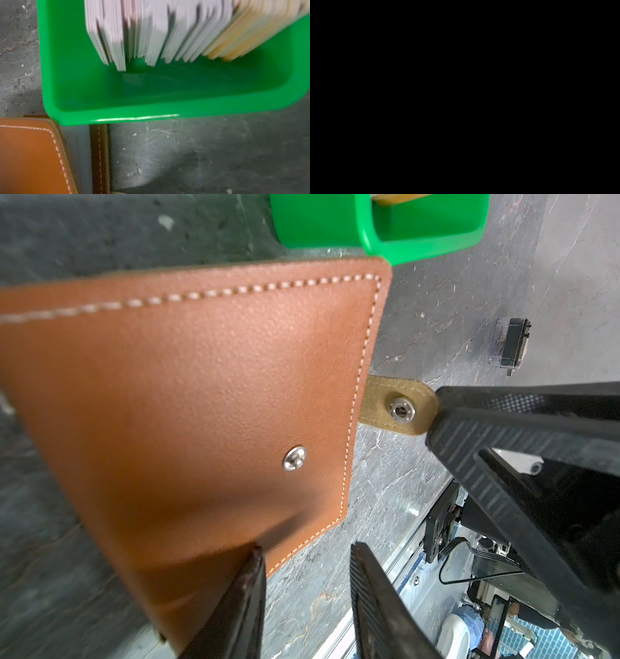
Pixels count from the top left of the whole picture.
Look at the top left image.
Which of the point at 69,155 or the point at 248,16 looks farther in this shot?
the point at 69,155

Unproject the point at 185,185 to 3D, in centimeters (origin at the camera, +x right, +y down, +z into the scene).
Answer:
(1.4, 4.0, 13.0)

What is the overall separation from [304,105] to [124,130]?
0.08 meters

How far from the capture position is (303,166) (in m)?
0.12

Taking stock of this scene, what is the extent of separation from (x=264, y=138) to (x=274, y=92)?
4.3cm

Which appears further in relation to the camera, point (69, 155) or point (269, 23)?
point (69, 155)

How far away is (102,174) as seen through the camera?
0.14m

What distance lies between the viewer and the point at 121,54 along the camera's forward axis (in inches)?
4.08

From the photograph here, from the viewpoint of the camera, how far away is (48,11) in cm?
11.1

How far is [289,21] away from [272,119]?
53mm

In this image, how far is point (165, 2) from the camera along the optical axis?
0.08 m

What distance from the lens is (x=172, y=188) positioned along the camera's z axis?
13.2 centimetres

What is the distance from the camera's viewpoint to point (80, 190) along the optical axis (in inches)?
4.67

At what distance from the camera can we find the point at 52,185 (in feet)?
0.39

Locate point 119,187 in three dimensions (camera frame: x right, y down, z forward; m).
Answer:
(-0.020, 0.046, 0.141)

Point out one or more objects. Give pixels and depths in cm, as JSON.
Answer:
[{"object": "green tray", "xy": [168, 111], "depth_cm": 9.3}]

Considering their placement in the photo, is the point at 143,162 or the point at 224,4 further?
the point at 143,162

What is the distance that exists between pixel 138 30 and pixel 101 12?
14 millimetres
